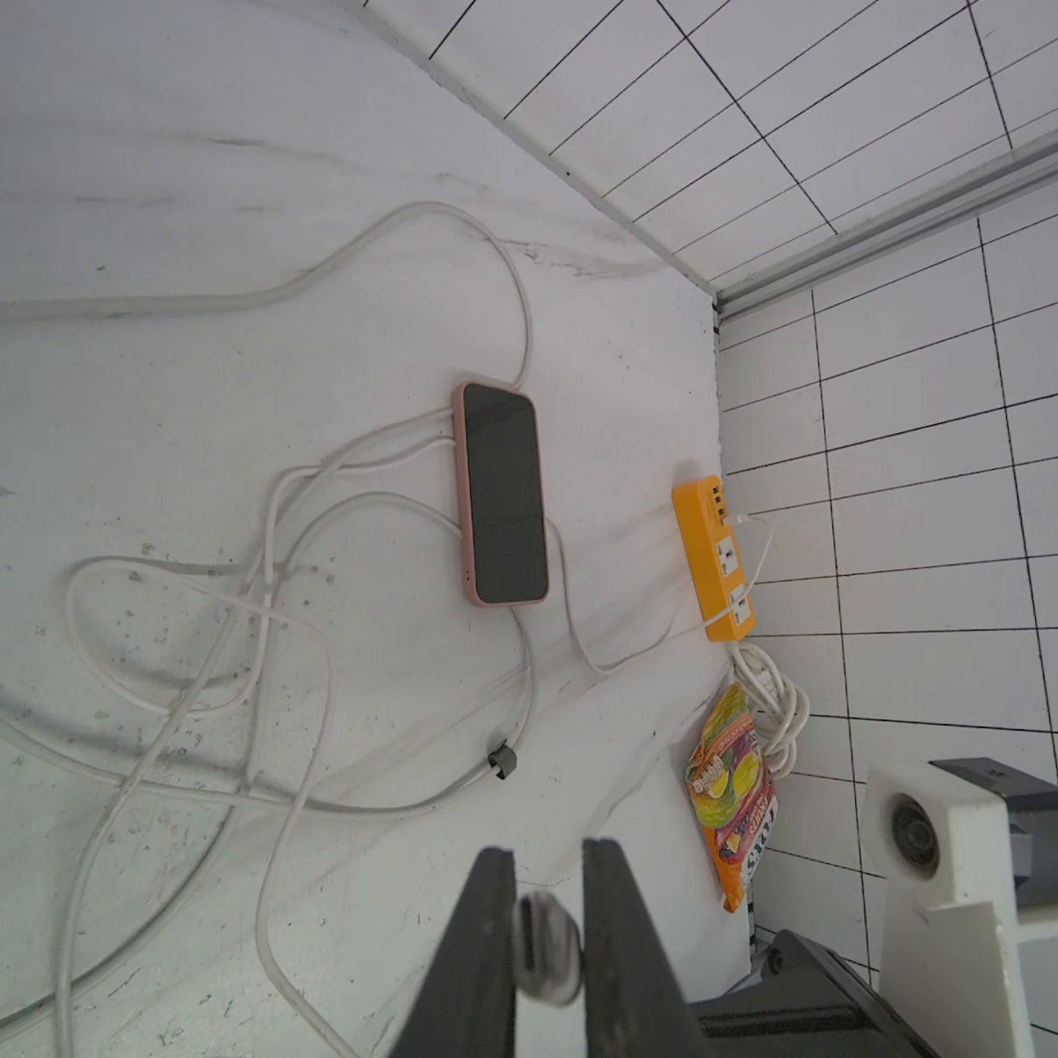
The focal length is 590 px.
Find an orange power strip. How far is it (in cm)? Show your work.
Position in the image: (701, 504)
Edge pixels: (693, 481), (735, 640)
Span in pixels = √((735 − 693)² + (640 − 481)²) = 164 px
True span ≈ 15.4 cm
Distance from the camera = focal length × true span ÷ span in pixels = 590 × 15.4 ÷ 164 = 55.4 cm
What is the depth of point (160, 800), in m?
0.27
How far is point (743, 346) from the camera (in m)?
0.75
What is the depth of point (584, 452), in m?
0.52
